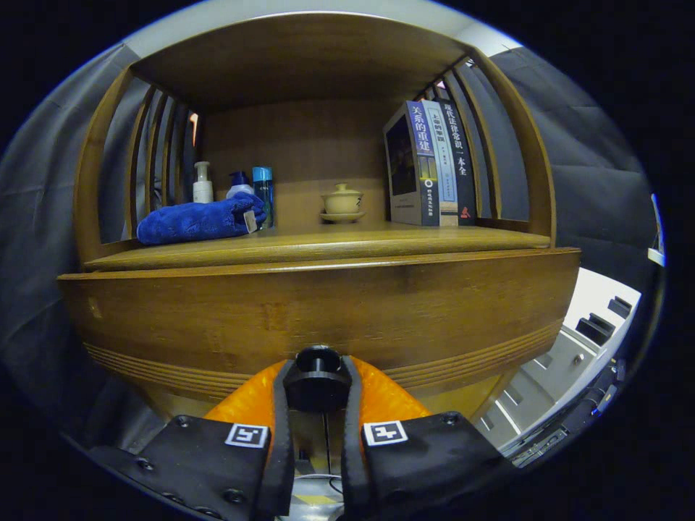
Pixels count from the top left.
distance camera the point at x=492, y=266
Measure in m. Answer: ~0.161 metres
the point at x=385, y=134 or the point at x=169, y=126 nearer to camera Answer: the point at x=169, y=126
how far between the point at x=213, y=281 and the point at x=385, y=134
Measure in m. Answer: ~0.536 metres
How far back from the lens is the point at x=471, y=364 (m)? Answer: ~0.176 metres
Okay, the point at x=213, y=281 versus the point at x=438, y=219: which one's closer to the camera? Answer: the point at x=213, y=281
Estimate the distance between the camera and the point at x=172, y=302. Measure in m. Answer: ~0.134 metres
How far do you reckon the point at x=172, y=302 is from the point at x=492, y=266 (m)? Answer: ~0.242 metres
